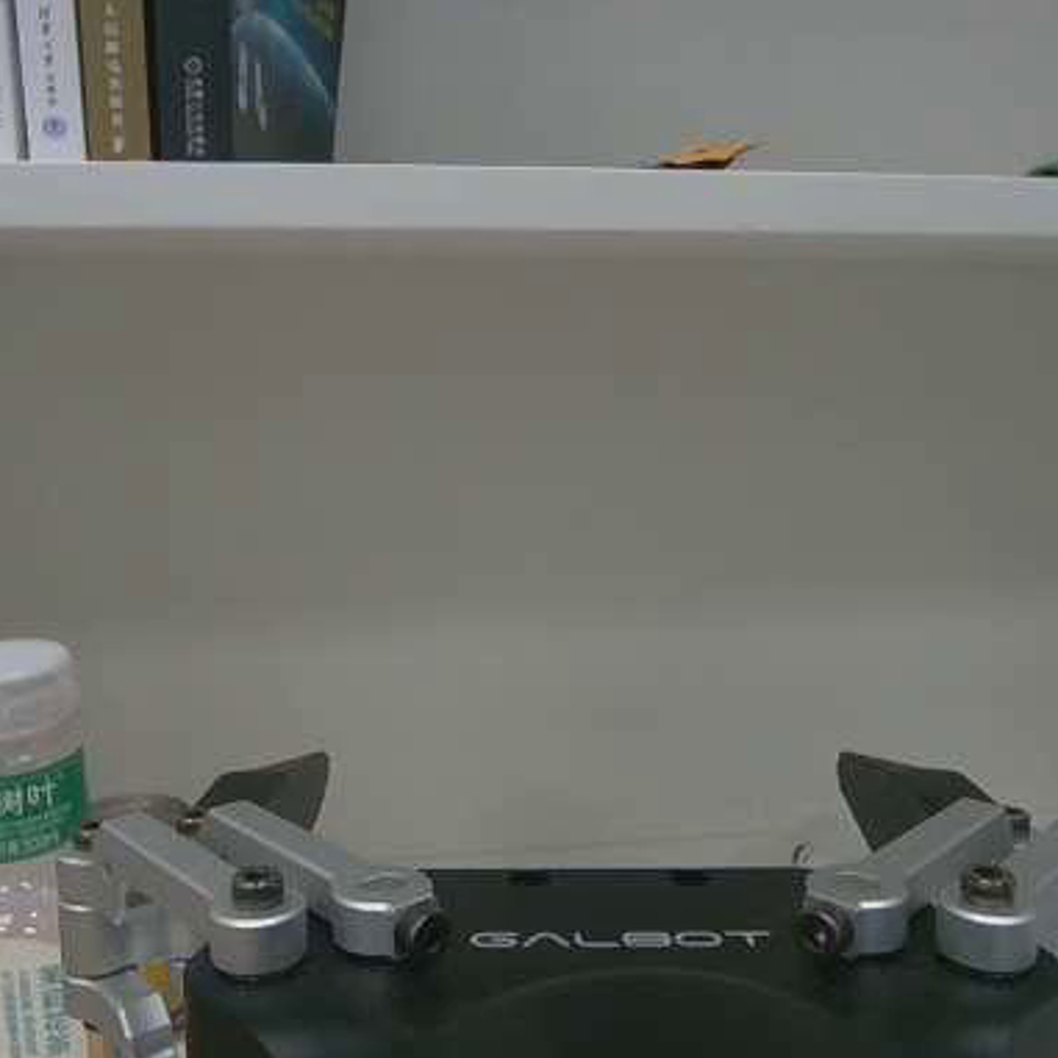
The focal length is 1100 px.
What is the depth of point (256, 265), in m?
0.536
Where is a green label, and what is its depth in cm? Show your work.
Position in the image: (20, 815)
Opposite edges: (9, 776), (23, 858)
Apparent span = √((23 - 9)² + (858 - 776)²) = 83 px
Actual span ≈ 2.5 cm
Depth = focal length · actual span / apparent span = 1100 · 2.5 / 83 = 33.1 cm
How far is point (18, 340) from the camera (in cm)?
52.6
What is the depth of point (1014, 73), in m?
0.568
